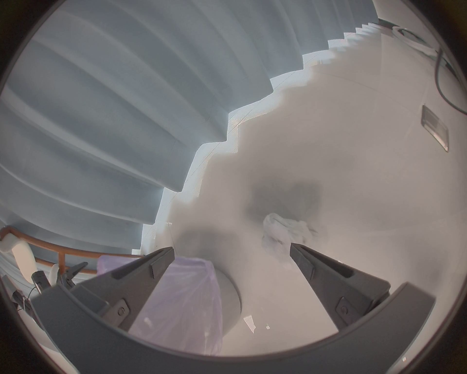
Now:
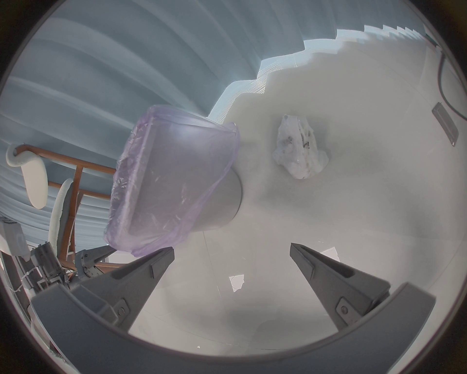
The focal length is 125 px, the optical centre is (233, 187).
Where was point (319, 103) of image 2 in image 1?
[304, 163]
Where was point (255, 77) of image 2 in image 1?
[224, 138]
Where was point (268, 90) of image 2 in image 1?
[241, 148]
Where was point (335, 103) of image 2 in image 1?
[322, 159]
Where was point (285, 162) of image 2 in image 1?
[278, 259]
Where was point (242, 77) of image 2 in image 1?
[210, 139]
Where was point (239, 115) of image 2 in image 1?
[215, 186]
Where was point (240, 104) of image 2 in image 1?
[214, 171]
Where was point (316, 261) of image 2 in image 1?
on the gripper
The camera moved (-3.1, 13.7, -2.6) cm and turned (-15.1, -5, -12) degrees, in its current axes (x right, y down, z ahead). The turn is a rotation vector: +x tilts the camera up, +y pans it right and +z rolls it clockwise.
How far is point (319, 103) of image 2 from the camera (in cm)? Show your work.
Same point in image 1: (304, 163)
Lens distortion: too large to triangulate
Depth by eye ≈ 24.5 cm
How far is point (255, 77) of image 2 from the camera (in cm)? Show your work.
Same point in image 1: (224, 138)
Lens distortion: too large to triangulate
Depth by eye ≈ 34.7 cm
